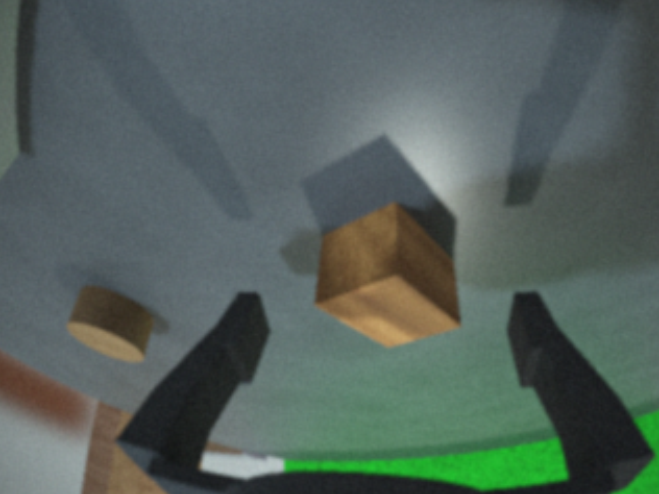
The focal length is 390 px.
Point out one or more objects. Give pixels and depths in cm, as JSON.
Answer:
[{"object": "block", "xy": [388, 278], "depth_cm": 11.9}, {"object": "cylinder", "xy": [111, 324], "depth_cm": 21.1}]

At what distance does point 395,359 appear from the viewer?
0.259 metres

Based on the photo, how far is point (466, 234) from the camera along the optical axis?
14.6cm

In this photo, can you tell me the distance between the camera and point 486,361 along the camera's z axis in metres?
0.257

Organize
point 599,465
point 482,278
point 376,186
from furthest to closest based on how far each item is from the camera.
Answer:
1. point 482,278
2. point 376,186
3. point 599,465

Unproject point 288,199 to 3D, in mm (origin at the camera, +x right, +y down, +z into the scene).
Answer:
(-15, -17, 141)

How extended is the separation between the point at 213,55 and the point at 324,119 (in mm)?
38

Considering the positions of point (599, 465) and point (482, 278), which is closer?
point (599, 465)

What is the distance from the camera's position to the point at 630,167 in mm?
107

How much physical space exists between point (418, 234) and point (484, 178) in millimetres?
33

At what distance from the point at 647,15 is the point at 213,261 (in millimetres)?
191

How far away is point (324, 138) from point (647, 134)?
0.357 ft

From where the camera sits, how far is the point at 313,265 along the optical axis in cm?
17.4

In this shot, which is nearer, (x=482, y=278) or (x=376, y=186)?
(x=376, y=186)

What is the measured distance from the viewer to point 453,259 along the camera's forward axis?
16.0cm

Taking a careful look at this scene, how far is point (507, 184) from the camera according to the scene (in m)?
0.123

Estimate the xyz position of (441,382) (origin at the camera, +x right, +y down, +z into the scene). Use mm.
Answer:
(88, 113, 298)

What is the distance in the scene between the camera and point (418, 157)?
0.119 meters
